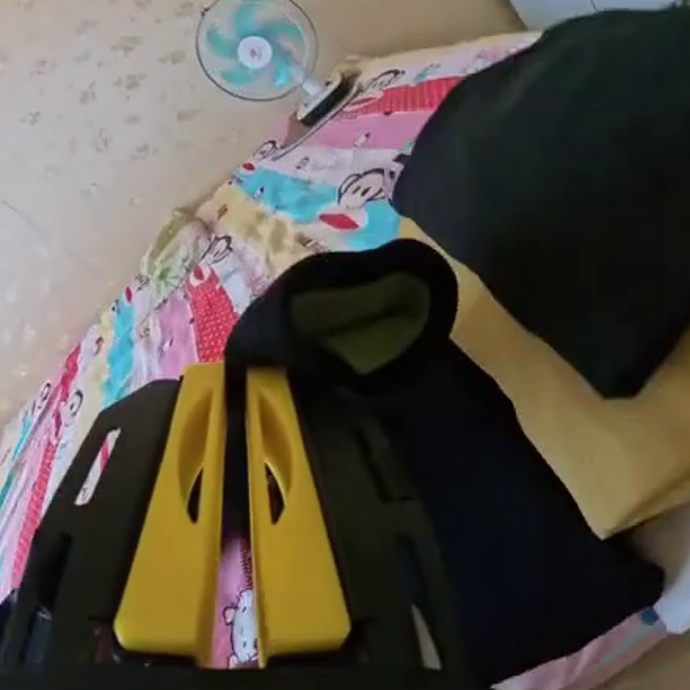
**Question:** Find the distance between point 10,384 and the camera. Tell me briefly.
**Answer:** Roughly 1.58 metres from the viewpoint.

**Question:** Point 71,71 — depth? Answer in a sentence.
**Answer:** It's 1.17 metres away.

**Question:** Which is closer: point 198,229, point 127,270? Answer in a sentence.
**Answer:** The closer one is point 198,229.

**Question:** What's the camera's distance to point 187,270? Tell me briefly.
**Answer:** Looks like 1.19 metres.

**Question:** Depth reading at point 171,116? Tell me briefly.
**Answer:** About 1.38 metres from the camera.

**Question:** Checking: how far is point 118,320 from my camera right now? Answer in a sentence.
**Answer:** I'd say 1.41 metres.

